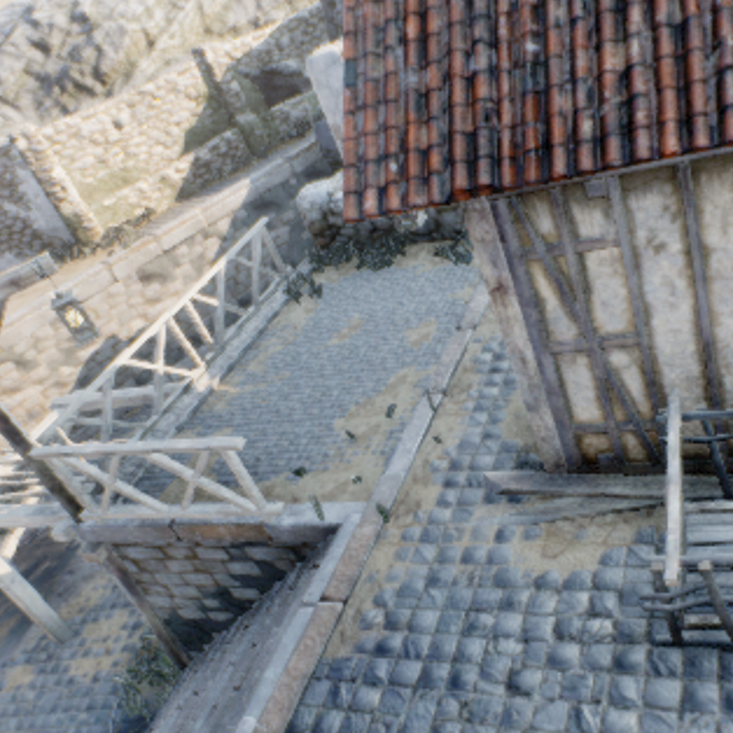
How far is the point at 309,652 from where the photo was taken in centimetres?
632

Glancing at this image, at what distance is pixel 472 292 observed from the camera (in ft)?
36.1

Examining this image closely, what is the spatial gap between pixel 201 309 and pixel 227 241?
199 cm

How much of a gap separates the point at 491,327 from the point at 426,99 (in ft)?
14.9

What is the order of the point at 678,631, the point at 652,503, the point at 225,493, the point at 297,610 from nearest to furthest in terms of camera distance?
the point at 678,631
the point at 652,503
the point at 297,610
the point at 225,493

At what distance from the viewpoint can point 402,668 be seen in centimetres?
585

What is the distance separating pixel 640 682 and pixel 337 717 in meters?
2.35

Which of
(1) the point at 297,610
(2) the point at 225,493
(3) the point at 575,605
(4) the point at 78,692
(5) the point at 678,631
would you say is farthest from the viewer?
(4) the point at 78,692

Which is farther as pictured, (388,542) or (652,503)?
(388,542)

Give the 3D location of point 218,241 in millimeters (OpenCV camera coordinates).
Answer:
(-3872, -3282, 21215)

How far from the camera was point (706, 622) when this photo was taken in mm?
4918

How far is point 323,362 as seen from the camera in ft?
35.8

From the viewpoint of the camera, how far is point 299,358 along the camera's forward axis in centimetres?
1132

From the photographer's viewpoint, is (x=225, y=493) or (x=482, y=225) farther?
(x=225, y=493)

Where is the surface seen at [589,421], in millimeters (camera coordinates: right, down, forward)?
(2016, 506, 6477)

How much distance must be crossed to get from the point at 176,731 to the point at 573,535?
5.17m

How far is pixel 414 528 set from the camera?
7201mm

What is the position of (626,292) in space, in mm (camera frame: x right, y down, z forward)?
(2030, -553, 5635)

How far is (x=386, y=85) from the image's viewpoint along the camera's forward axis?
19.8 feet

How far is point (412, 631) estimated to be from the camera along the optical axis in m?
6.14

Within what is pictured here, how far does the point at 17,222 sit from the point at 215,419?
14.7m

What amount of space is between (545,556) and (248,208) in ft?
56.3

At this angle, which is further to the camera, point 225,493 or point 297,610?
point 225,493
